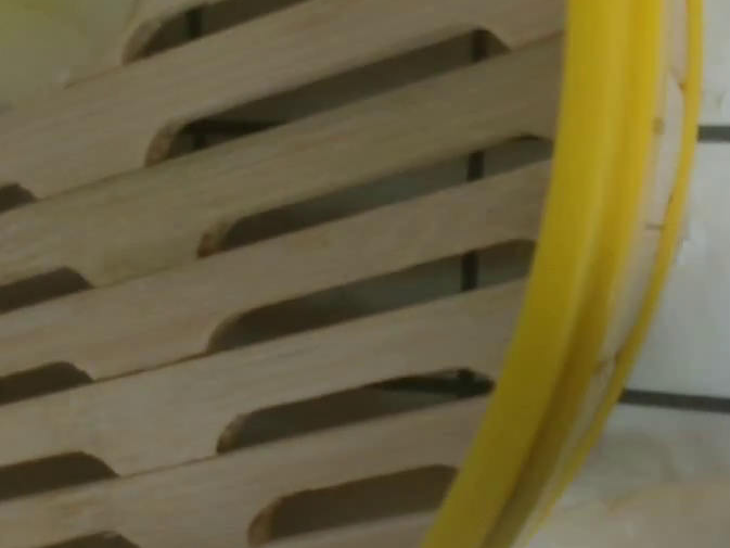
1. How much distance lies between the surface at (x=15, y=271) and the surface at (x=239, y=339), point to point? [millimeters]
38 millimeters
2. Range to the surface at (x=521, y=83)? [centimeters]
12.7 centimeters
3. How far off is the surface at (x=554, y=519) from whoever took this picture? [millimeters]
155 millimeters
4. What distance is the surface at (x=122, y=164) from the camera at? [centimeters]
15.3 centimeters
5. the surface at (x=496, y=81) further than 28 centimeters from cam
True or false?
False
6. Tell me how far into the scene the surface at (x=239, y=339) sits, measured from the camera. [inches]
5.9 inches
